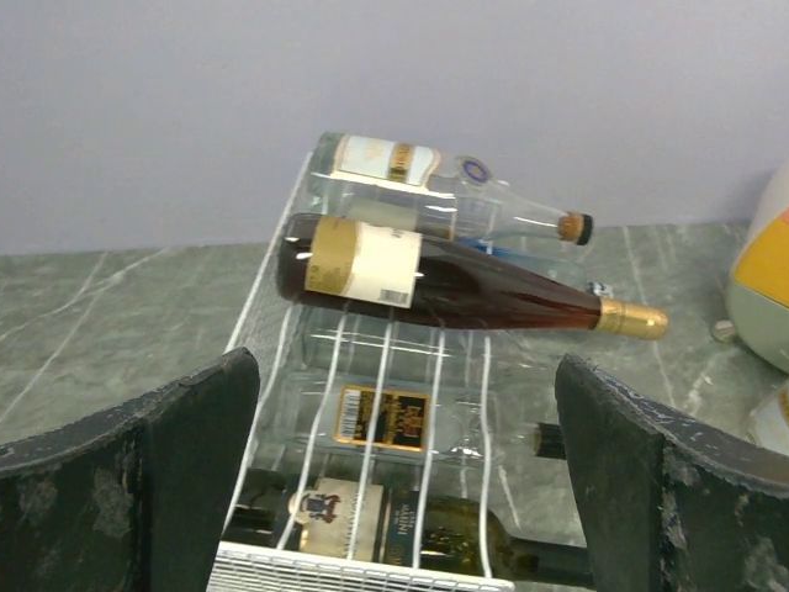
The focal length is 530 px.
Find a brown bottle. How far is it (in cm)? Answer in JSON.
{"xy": [369, 270], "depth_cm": 40.3}
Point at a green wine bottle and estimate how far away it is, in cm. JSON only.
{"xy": [525, 560], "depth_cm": 38.2}
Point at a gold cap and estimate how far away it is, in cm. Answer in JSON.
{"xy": [637, 321], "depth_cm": 44.6}
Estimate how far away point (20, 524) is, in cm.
6.1
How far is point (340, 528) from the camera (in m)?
0.36
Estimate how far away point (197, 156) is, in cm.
55.6
